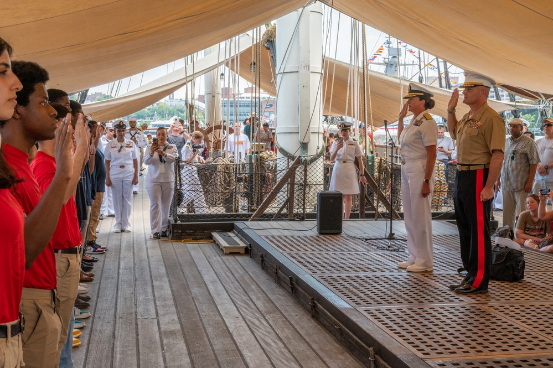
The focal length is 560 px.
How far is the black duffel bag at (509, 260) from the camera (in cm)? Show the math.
Endpoints: (506, 246), (506, 281)
True size: about 26.1 cm
Size in the image = 281 - 246 = 35 px
Depth = focal length * true size / size in the image = 560 * 26.1 / 35 = 417.6 cm
